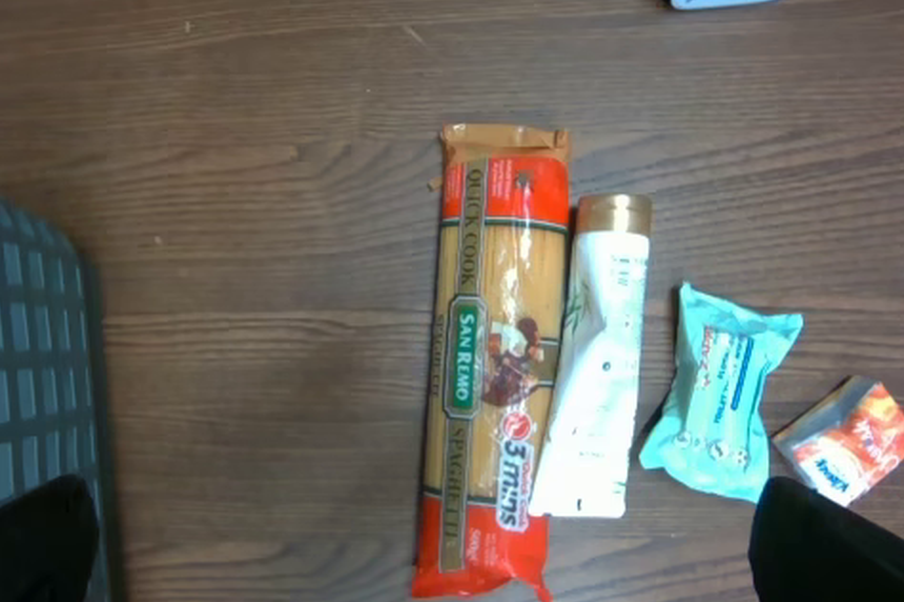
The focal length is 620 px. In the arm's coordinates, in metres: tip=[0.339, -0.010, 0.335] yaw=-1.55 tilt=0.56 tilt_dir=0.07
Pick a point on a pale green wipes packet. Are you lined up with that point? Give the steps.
Pale green wipes packet: pixel (706, 442)
Where the gripper would land: (426, 393)
Offset right in the image ~ 0.181 m
Offset up in the image ~ -0.028 m
Image right, in the arm's axes = (cos(yaw), sin(yaw)) = (cos(-1.55), sin(-1.55)) = (0.021, -1.000)
Image up, in the arm's axes = (-sin(yaw), cos(yaw)) = (1.000, 0.021)
Move = offset right * image right + offset up * image up = 0.181 * (0.021, -1.000) + (-0.028) * (1.000, 0.021) = (-0.024, -0.182) m
Target = tip + move = (0.339, -0.010) + (-0.024, -0.182) = (0.315, -0.192) m
Distance to move = sqrt((-0.024)**2 + (-0.182)**2) = 0.184 m
Lined up (within 0.02 m)? 0.184 >= 0.02, so no
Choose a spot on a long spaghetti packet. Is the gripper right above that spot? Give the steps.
Long spaghetti packet: pixel (498, 309)
Where the gripper would land: (426, 393)
Offset right in the image ~ 0.047 m
Offset up in the image ~ 0.057 m
Image right, in the arm's axes = (cos(yaw), sin(yaw)) = (cos(-1.55), sin(-1.55)) = (0.021, -1.000)
Image up, in the arm's axes = (-sin(yaw), cos(yaw)) = (1.000, 0.021)
Move = offset right * image right + offset up * image up = 0.047 * (0.021, -1.000) + 0.057 * (1.000, 0.021) = (0.058, -0.046) m
Target = tip + move = (0.339, -0.010) + (0.058, -0.046) = (0.397, -0.056) m
Distance to move = sqrt(0.058**2 + (-0.046)**2) = 0.074 m
Lined up (within 0.02 m)? 0.074 >= 0.02, so no
